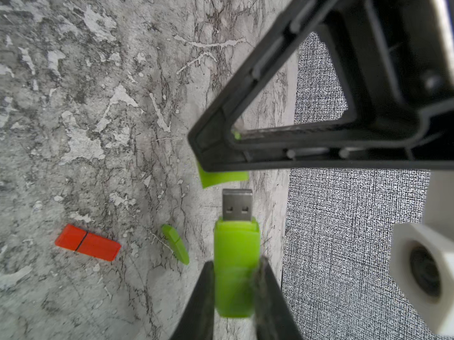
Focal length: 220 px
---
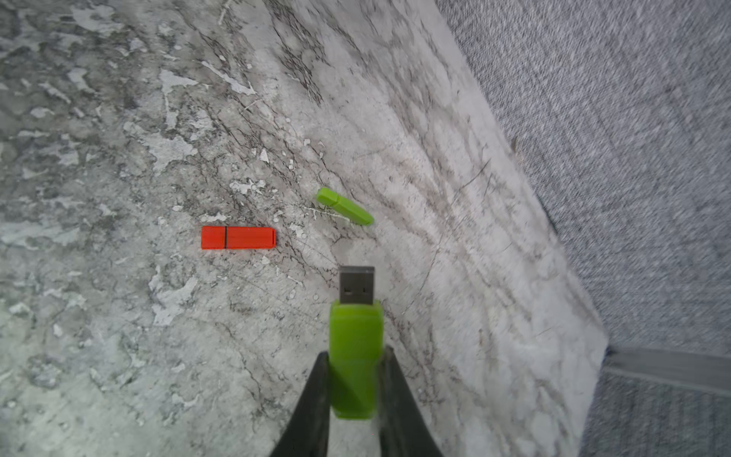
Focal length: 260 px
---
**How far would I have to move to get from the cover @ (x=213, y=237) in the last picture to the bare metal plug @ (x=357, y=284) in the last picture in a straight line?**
About 6 in.

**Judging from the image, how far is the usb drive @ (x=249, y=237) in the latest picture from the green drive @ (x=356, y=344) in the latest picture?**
About 6 in, straight-line.

